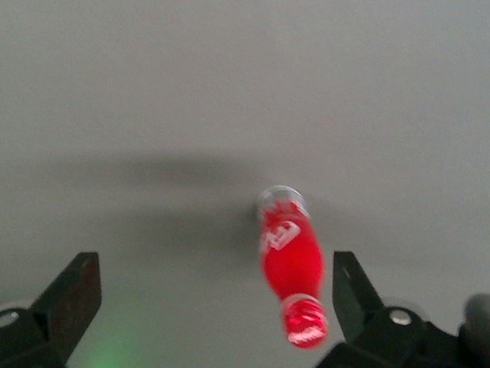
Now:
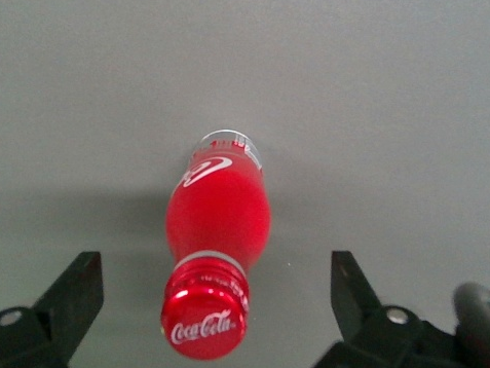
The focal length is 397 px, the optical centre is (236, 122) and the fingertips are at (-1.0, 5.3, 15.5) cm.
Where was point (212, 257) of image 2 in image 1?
[303, 298]
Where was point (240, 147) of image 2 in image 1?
[296, 206]
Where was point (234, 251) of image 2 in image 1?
[311, 290]
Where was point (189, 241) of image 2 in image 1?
[286, 288]
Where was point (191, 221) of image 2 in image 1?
[285, 275]
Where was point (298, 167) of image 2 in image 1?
[334, 209]
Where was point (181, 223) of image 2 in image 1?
[279, 276]
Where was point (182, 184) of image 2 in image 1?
[269, 244]
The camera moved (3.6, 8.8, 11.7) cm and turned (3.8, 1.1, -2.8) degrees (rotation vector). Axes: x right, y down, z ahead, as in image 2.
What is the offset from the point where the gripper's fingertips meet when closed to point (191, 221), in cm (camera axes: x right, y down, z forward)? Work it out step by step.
Match in image 1: (285, 275)
Lens distortion: small
Without the rotation = (285, 275) rotated by (-3.8, -1.1, 2.8) degrees = (270, 308)
Parallax in y = 308 - 221 = 87 px
Pixels from centre = 308 - 122 = 186 px
Depth = (focal length * move down - pixels from centre * move ahead) / parallax = (397 * 8.8 - 186 * 11.7) / 87 = (3493.6 - 2176.2) / 87 = 1317.4 / 87 = 15.1 cm
Right of the camera = (x - centre x) * depth / focal length = (191 - 236) * 15.1 / 397 = -1.7 cm
Down from the camera = (y - centre y) * depth / focal length = (221 - 122) * 15.1 / 397 = 3.8 cm
Offset = (right, down, depth) - fingertips = (-1.7, 3.8, 15.1) - (-1.0, 5.3, 15.5) = (-0.7, -1.5, -0.4) cm
Is that point where the fingertips would close? maybe
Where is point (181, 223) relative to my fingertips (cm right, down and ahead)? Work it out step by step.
Match in image 1: (279, 276)
Lens distortion: small
Without the rotation = (279, 276) rotated by (-3.8, -1.1, 2.8) degrees = (264, 309)
Parallax in y = 309 - 223 = 86 px
Pixels from centre = 309 - 122 = 187 px
Depth = (focal length * move down - pixels from centre * move ahead) / parallax = (397 * 8.8 - 187 * 11.7) / 86 = (3493.6 - 2187.9) / 86 = 1305.7 / 86 = 15.2 cm
Right of the camera = (x - centre x) * depth / focal length = (181 - 236) * 15.2 / 397 = -2.1 cm
Down from the camera = (y - centre y) * depth / focal length = (223 - 122) * 15.2 / 397 = 3.9 cm
Offset = (right, down, depth) - fingertips = (-2.1, 3.9, 15.2) - (-1.0, 5.3, 15.5) = (-1.1, -1.4, -0.3) cm
Is that point where the fingertips would close? maybe
